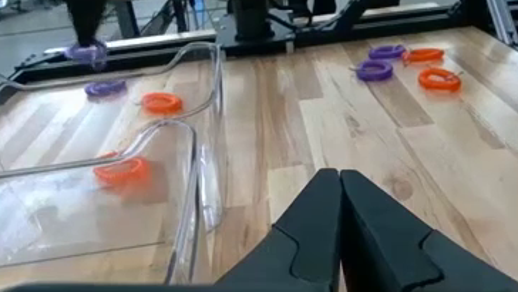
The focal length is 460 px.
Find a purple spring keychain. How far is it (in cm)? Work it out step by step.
Location: (374, 69)
Endpoints: (355, 70), (392, 70)
Span in pixels = 392 - 355 = 37 px
Physical span: about 4.9 cm
Depth = focal length * physical span / span in pixels = 460 * 4.9 / 37 = 60.9 cm
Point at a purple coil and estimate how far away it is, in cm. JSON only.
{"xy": [98, 89], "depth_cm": 66.0}
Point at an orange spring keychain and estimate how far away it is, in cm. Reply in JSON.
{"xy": [429, 53], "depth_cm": 64.5}
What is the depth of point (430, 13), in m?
0.769
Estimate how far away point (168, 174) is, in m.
0.435
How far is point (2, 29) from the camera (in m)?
3.762
